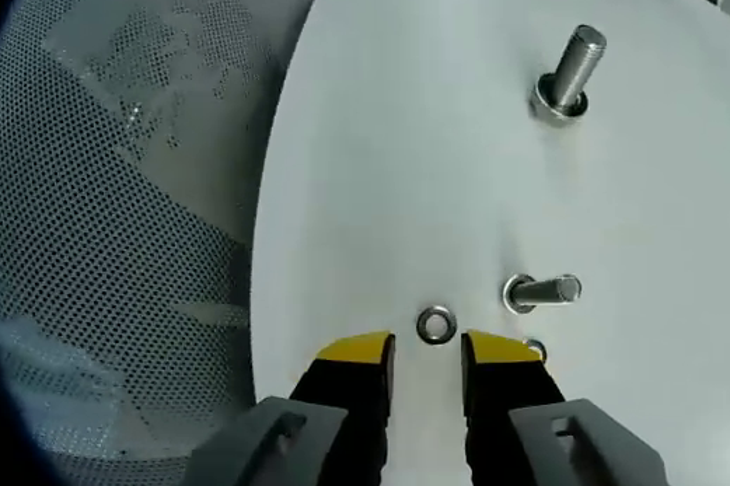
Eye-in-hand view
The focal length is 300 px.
(1) How far should the jaws open to grab the washer? Round it. Don't use digits.
Solution: two centimetres
